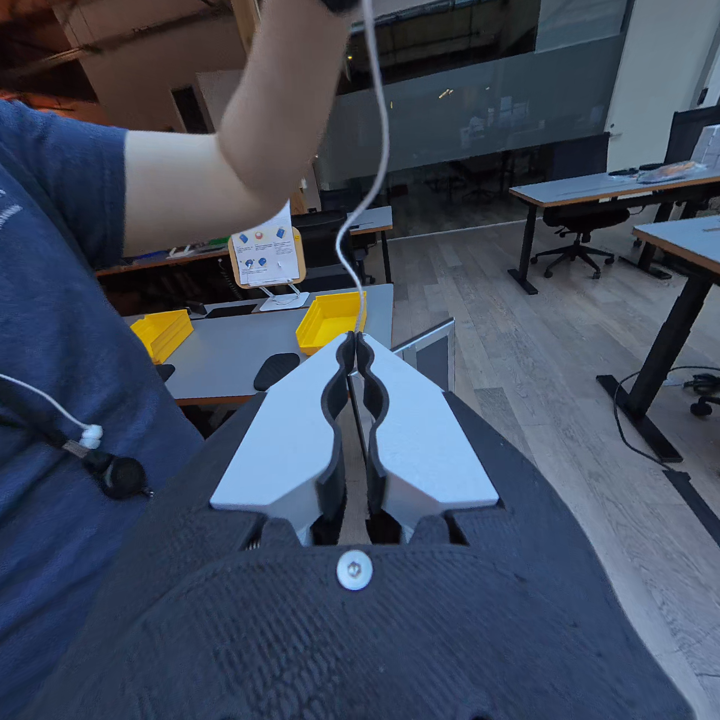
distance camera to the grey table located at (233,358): 3.8 feet.
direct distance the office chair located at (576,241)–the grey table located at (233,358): 10.5 feet.
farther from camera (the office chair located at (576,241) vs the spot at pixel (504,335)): The office chair located at (576,241).
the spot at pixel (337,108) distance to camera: 12.6 feet.
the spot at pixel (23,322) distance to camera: 0.7 feet.
